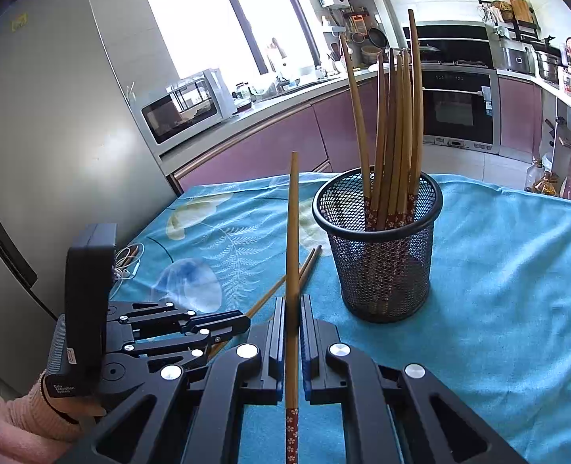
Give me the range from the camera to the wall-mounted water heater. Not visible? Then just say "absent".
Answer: absent
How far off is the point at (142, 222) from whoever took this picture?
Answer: It's 555 mm away.
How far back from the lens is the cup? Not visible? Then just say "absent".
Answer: Depth: 144 mm.
